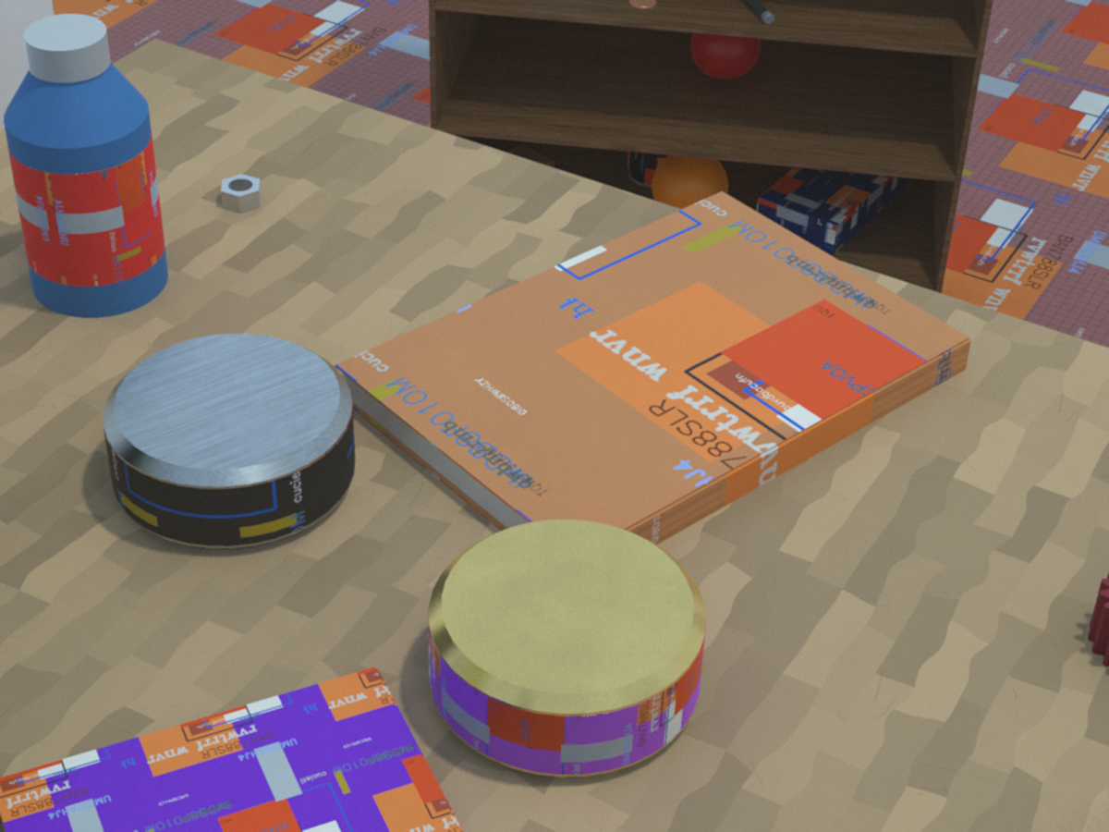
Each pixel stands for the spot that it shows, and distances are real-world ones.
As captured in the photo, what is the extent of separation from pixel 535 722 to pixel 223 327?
263 millimetres

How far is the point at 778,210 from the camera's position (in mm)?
2028

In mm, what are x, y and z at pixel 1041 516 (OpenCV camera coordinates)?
(171, 35, 682)

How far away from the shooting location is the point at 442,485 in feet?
2.25

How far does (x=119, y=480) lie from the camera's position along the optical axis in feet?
2.15

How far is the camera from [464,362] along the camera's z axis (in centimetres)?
72.0

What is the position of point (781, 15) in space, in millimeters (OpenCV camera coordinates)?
(217, -383, 1855)

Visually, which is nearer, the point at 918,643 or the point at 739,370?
the point at 918,643

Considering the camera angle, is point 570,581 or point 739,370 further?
point 739,370

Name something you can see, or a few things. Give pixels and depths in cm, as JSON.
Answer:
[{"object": "bottle", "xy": [84, 174], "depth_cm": 72.3}, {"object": "nut", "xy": [240, 193], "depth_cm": 82.2}]

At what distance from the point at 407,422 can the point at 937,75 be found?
58.32 inches

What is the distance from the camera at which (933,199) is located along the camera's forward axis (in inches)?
83.14

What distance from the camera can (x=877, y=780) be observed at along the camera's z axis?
0.58 metres

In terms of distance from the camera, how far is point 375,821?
1.818 feet

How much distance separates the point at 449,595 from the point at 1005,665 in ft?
0.59

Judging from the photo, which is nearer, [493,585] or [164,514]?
[493,585]

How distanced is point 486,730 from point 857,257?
1.50 m

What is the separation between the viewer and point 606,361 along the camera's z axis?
0.72 meters
